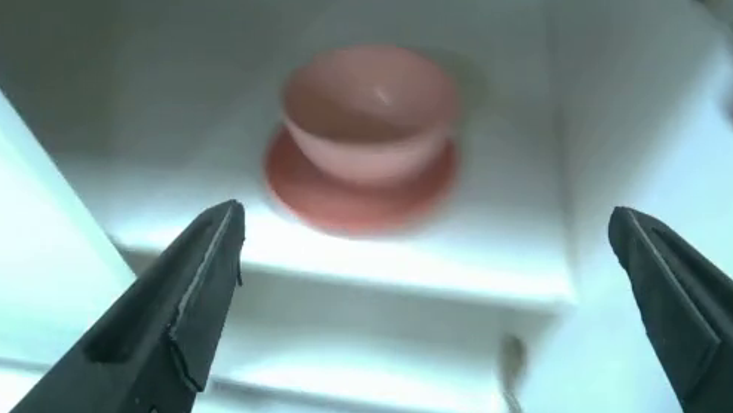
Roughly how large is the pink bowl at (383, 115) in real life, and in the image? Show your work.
True size ~ 13.7 cm
Edge pixels: (285, 115), (454, 115)
Size in the image = 454 - 285 = 169 px
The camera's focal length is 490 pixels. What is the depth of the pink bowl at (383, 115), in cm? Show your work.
Distance from the camera = focal length * true size / size in the image = 490 * 13.7 / 169 = 39.7 cm
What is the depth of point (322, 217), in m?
0.389
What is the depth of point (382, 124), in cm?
43.8
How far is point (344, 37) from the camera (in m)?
0.590
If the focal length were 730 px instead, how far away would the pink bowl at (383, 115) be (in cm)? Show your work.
Distance from the camera = focal length * true size / size in the image = 730 * 13.7 / 169 = 59.2 cm
